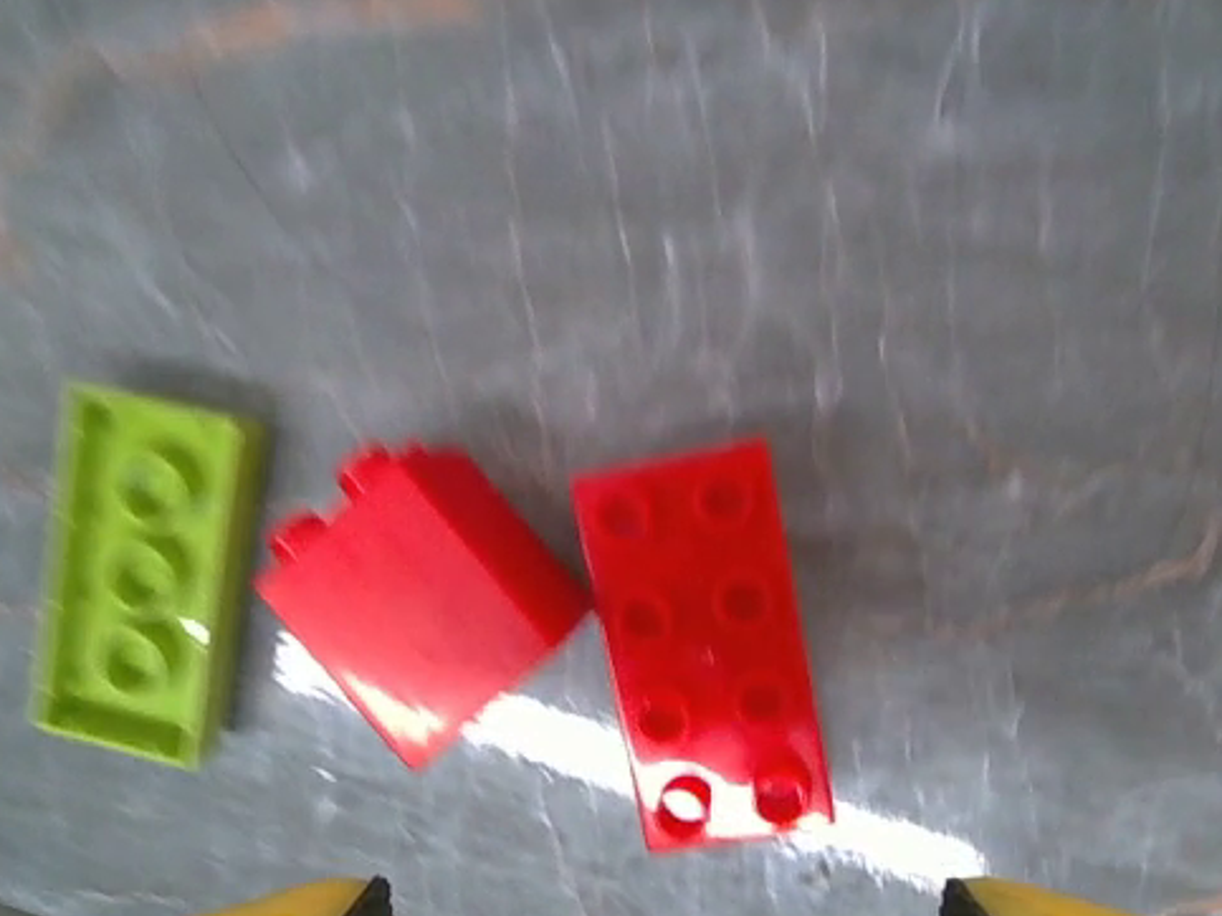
Which 3D move takes the tipped red block @ (423, 598) to the long red brick @ (702, 641), stated as camera left/right, up/down and forward/back distances?
(A) 42 millimetres left; 7 millimetres down; 7 millimetres forward (B) 42 millimetres right; 7 millimetres down; 7 millimetres forward
(B) 42 millimetres right; 7 millimetres down; 7 millimetres forward
Is the long red brick @ (702, 641) over 10 millimetres across?
(A) Yes (B) No
(A) Yes
Is the gripper opening of 70 millimetres too narrow to fit around the tipped red block @ (423, 598)?
(A) No (B) Yes
(A) No
